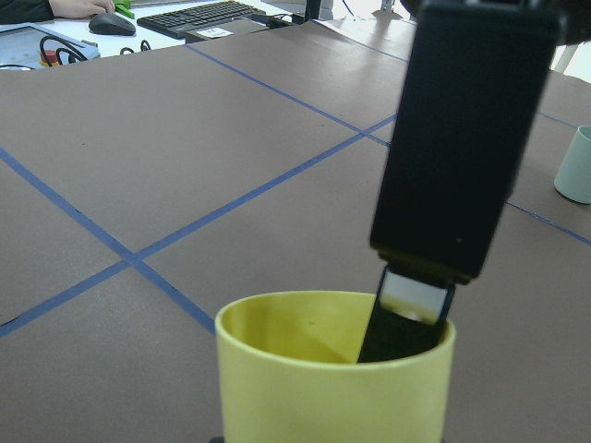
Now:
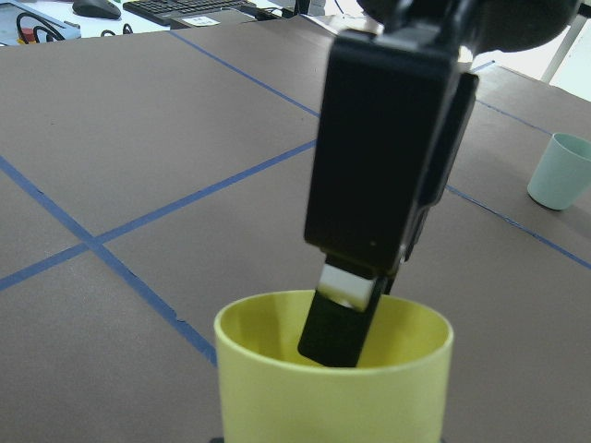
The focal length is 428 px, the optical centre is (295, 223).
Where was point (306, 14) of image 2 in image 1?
[317, 19]
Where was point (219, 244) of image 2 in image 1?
[253, 254]
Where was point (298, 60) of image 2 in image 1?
[314, 66]
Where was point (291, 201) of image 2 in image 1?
[319, 208]
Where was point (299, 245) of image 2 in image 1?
[332, 252]
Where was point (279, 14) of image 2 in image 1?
[289, 20]
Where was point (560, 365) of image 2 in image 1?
out of view
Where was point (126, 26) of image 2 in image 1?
[144, 42]
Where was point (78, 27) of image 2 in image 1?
[95, 45]
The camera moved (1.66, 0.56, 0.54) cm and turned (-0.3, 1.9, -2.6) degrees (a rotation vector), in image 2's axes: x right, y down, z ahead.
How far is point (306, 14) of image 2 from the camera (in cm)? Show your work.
Same point in image 1: (317, 19)
Lens distortion: small
With the camera's turn undone = (317, 19) rotated by (0.3, -1.9, 2.6) degrees = (312, 17)
Disparity in x = 312 - 306 = 6 px, too small to triangulate
Depth by eye ≈ 108.3 cm
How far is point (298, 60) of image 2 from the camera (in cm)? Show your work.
Same point in image 1: (314, 66)
Lens distortion: small
With the camera's turn undone = (314, 66) rotated by (0.3, -1.9, 2.6) degrees = (307, 64)
Disparity in x = 307 - 298 = 9 px, too small to triangulate
Depth by eye ≈ 81.2 cm
